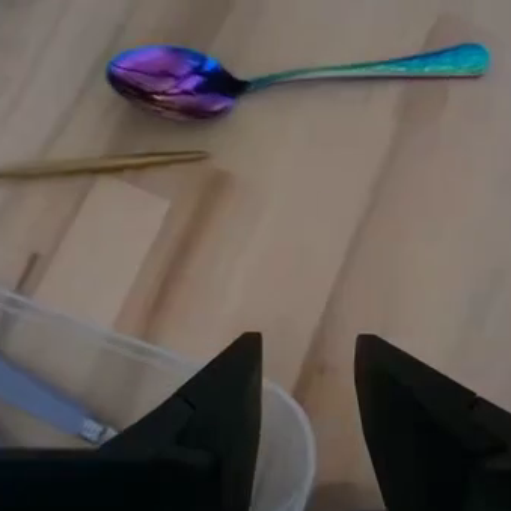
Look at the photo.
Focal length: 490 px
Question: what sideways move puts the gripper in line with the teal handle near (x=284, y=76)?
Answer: 0.4 cm left

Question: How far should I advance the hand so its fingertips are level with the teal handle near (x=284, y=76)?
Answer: ~19.3 cm

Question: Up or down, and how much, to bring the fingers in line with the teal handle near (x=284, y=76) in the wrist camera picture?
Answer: 6.7 cm up

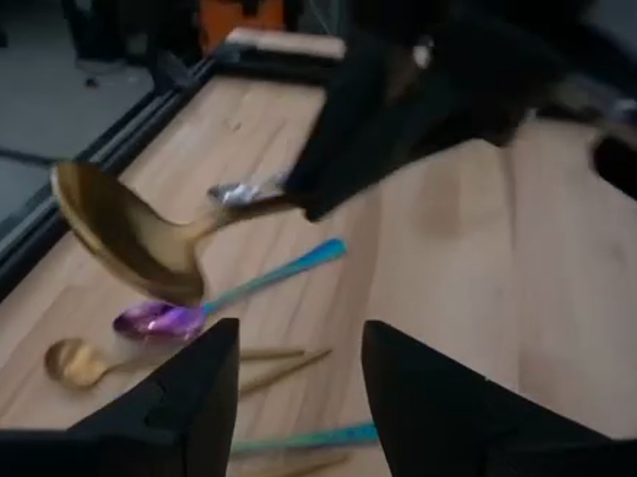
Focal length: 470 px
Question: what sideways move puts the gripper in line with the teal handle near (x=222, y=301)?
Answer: 4.6 cm left

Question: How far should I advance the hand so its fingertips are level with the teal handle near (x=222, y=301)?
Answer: ~24.1 cm

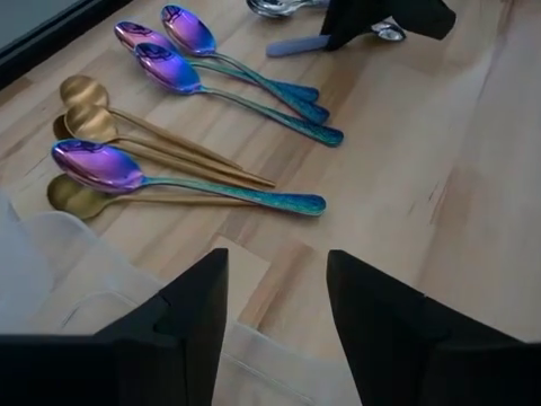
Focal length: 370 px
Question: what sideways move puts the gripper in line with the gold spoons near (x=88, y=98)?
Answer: 15.0 cm left

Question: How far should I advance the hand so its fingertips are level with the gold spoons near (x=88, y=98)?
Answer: ~22.6 cm

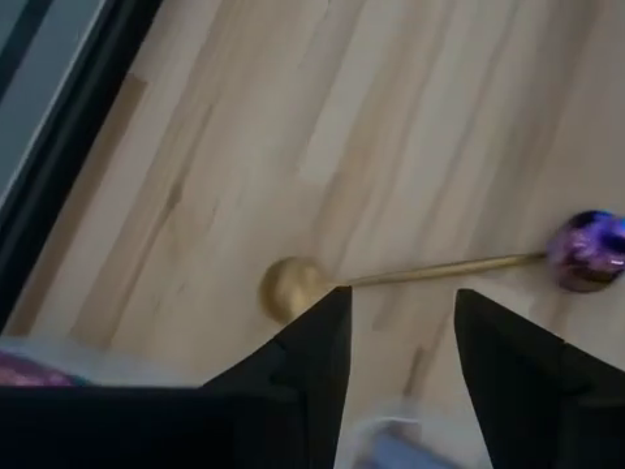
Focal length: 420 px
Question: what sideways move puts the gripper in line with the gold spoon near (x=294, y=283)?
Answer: 5.4 cm left

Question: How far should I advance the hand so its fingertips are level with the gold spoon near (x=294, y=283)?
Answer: ~11.9 cm

